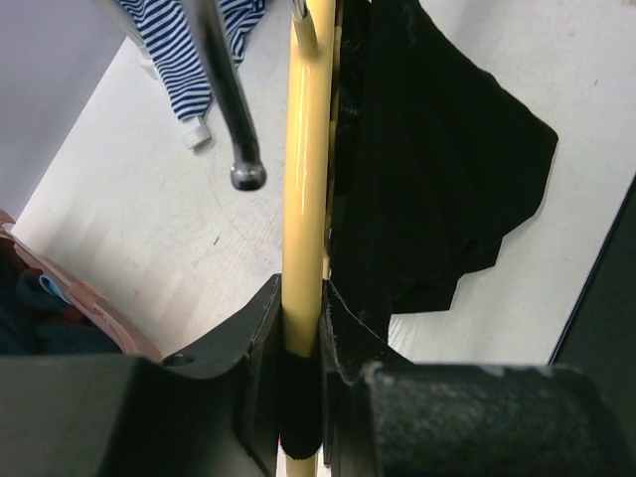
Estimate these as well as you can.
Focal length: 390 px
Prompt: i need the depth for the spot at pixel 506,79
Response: roughly 381 millimetres

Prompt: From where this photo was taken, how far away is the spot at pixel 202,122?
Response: roughly 495 millimetres

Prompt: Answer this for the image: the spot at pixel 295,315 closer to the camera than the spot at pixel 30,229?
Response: yes

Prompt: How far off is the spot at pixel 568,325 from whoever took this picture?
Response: roughly 312 millimetres

